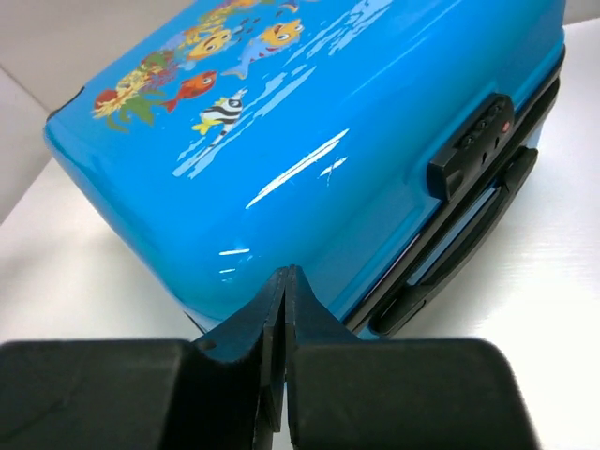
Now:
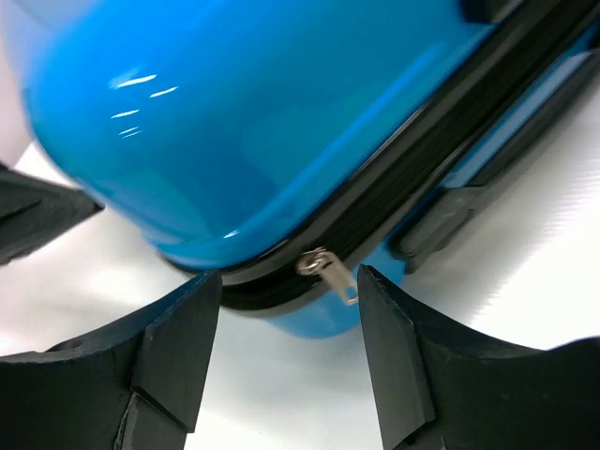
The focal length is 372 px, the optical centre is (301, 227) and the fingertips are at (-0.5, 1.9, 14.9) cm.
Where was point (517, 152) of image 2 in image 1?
[453, 262]
